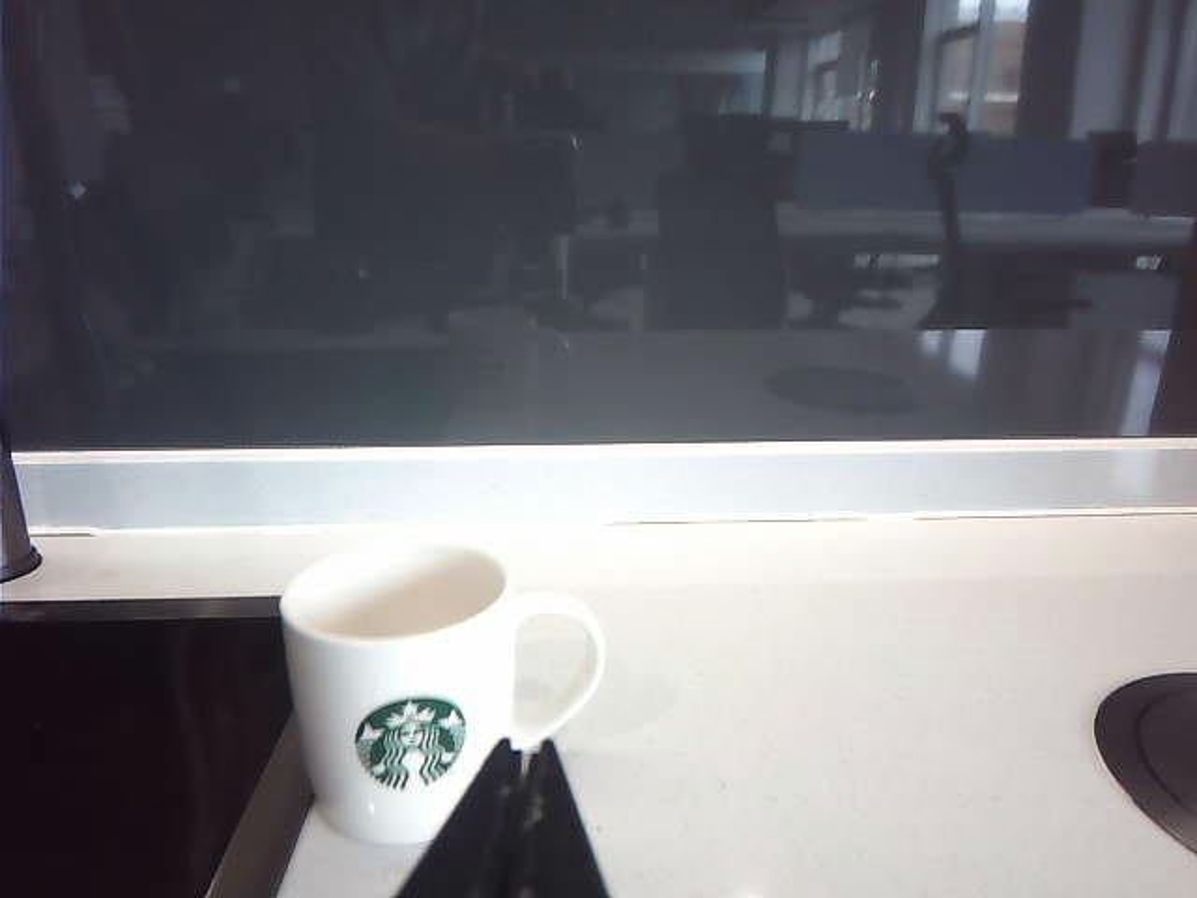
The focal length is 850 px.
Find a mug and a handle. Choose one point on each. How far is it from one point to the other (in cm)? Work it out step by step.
Mug: at (363, 700), depth ≈ 29.6 cm
Handle: at (530, 607), depth ≈ 33.9 cm
Gap in the image plane ≈ 5.9 cm
Depth gap = 33.9 - 29.6 = 4.3 cm
Total distance = √(gap in the image plane² + depth gap²) = √(5.9² + 4.3²) = 7.3 cm
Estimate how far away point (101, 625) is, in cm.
46.3
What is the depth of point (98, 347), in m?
0.561
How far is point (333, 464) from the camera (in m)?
0.580
